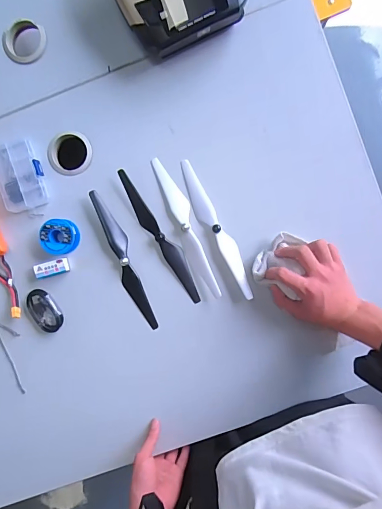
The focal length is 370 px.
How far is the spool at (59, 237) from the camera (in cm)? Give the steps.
Edge pixels: (39, 236), (80, 236)
Actual size: about 6.5 cm
Size in pixels = 80 - 39 = 41 px
Depth = focal length * actual size / size in pixels = 370 * 6.5 / 41 = 58.7 cm
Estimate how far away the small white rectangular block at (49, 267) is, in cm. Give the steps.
Edge pixels: (33, 273), (69, 263)
Actual size: about 5.8 cm
Size in pixels = sqrt((69 - 33)^2 + (273 - 263)^2) = 37 px
Depth = focal length * actual size / size in pixels = 370 * 5.8 / 37 = 58.0 cm
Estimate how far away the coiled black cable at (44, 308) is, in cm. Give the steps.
Edge pixels: (30, 291), (57, 331)
Actual size: about 7.8 cm
Size in pixels = sqrt((57 - 30)^2 + (331 - 291)^2) = 48 px
Depth = focal length * actual size / size in pixels = 370 * 7.8 / 48 = 60.1 cm
